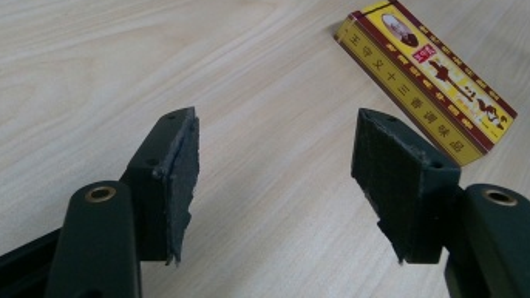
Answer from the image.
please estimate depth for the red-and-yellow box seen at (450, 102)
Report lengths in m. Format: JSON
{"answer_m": 0.206}
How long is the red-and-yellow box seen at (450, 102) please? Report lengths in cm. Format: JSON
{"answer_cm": 11.7}
